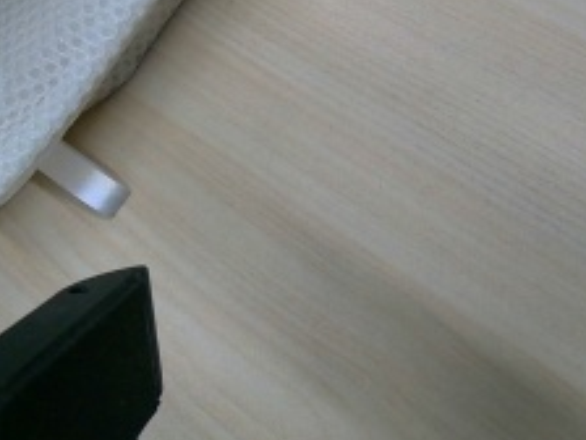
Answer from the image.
What's the range from the camera to pixel (197, 85)? Give it in mm. Answer in JSON.
Answer:
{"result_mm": 184}
What's the range from the camera to pixel (571, 273)? Give it in mm. Answer in JSON.
Answer:
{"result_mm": 136}
What's the range from the camera to pixel (537, 184)? Give it in mm. Answer in JSON.
Answer:
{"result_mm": 144}
What's the range from the camera to pixel (187, 119)? Give it in mm. Answer in JSON.
Answer:
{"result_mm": 182}
